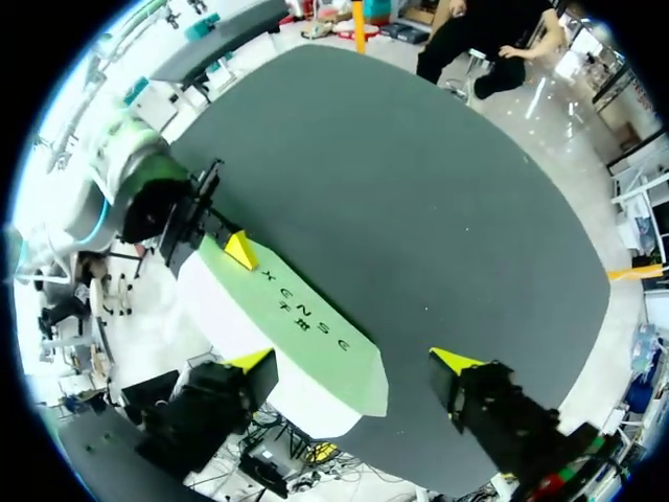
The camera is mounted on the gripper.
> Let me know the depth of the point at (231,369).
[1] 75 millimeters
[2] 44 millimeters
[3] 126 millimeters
1
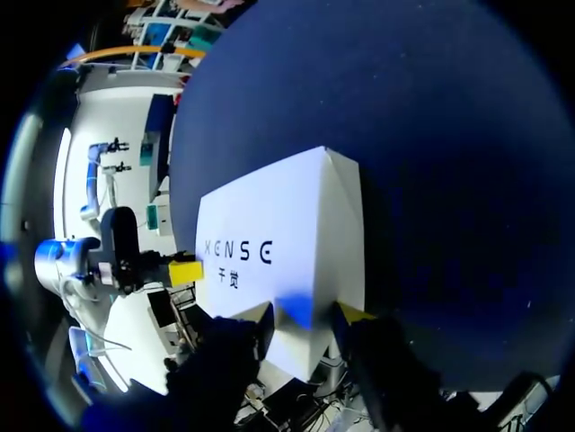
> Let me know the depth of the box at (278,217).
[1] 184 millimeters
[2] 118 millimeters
2
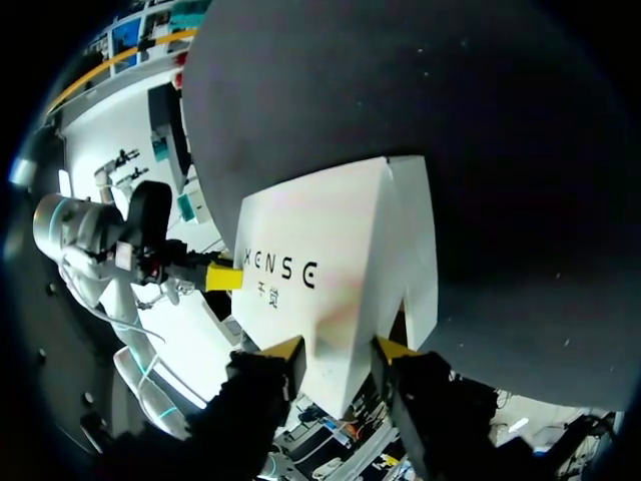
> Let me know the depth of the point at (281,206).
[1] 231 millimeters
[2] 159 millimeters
2
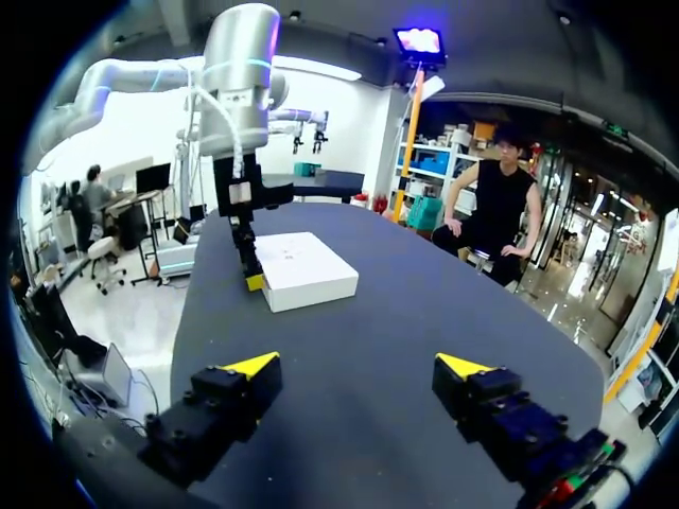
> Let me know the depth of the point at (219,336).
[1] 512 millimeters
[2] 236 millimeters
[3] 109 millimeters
2
